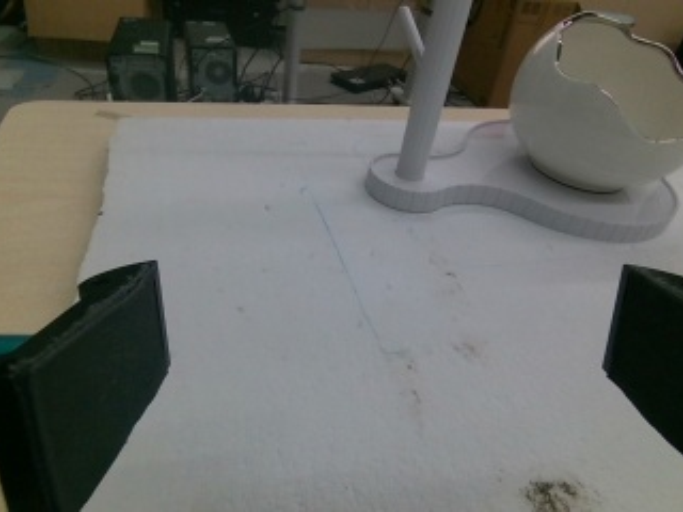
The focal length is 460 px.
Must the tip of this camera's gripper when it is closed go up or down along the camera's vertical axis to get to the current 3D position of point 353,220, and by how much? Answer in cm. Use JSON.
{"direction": "up", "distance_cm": 3.0}

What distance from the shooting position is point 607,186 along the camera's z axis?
330 millimetres

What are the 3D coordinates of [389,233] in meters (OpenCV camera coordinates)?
(0.030, -0.014, 0.293)

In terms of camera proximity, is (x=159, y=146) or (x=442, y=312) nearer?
(x=442, y=312)

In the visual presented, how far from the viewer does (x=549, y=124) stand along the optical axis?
31.5cm

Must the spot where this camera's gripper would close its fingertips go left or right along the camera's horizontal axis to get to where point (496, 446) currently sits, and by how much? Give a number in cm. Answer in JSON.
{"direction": "right", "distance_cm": 5.4}

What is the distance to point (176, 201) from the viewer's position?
0.291 metres

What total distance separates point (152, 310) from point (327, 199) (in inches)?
9.30

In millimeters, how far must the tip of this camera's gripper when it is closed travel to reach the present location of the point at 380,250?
167

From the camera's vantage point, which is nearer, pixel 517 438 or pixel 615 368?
pixel 615 368

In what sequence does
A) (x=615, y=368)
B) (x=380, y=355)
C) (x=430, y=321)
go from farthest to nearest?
(x=430, y=321)
(x=380, y=355)
(x=615, y=368)

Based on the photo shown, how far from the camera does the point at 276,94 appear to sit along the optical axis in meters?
2.004

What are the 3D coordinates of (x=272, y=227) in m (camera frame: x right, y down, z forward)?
(-0.042, -0.018, 0.283)

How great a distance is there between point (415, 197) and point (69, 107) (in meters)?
0.323

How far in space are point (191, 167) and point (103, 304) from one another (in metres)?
0.272

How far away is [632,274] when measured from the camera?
3.34 inches

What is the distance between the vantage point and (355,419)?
0.191m

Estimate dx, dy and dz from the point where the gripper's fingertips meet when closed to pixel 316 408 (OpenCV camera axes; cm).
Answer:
(-1.9, 5.6, 7.8)

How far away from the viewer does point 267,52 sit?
8.187ft

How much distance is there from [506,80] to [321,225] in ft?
7.391

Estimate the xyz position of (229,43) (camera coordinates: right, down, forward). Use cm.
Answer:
(-37.4, -71.0, 154.2)

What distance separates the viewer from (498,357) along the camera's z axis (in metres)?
0.226

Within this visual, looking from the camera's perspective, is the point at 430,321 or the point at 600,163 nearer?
the point at 430,321

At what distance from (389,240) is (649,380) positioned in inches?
8.31

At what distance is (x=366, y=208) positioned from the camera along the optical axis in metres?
0.313

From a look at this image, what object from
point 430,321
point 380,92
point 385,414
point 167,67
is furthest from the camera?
point 380,92

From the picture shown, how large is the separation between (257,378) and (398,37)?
81.67 inches
